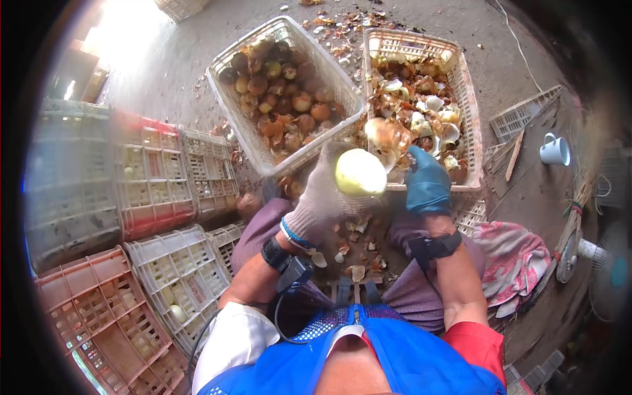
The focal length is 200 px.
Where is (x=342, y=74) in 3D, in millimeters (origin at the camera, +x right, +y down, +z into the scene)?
(23, -363, 482)

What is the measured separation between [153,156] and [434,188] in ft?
2.193

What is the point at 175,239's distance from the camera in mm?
391

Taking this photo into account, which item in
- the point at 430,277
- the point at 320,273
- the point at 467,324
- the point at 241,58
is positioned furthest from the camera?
the point at 320,273

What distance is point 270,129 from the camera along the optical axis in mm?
656

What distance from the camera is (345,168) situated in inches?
10.35

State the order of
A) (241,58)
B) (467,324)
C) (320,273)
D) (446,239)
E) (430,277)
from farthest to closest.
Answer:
1. (320,273)
2. (241,58)
3. (430,277)
4. (446,239)
5. (467,324)

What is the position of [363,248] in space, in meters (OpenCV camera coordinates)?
(0.116, 0.176, 0.782)

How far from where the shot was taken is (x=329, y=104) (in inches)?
27.89

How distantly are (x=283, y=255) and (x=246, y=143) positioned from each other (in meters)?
0.371

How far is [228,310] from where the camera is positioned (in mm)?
235

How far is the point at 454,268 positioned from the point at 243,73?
0.818 metres

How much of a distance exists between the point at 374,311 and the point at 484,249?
321 mm

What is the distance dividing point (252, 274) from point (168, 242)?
28.5 cm

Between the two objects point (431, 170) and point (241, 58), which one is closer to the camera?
point (431, 170)

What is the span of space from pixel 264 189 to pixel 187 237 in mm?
368

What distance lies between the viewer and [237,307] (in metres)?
0.245

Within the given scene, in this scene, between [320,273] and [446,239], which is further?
[320,273]

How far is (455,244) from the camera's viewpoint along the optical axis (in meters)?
0.285

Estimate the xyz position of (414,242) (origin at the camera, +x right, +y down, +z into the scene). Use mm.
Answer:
(141, 68, 332)

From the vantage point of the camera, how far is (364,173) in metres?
0.265

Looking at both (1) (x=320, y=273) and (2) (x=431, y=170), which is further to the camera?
(1) (x=320, y=273)

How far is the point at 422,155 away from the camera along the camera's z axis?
0.331 meters
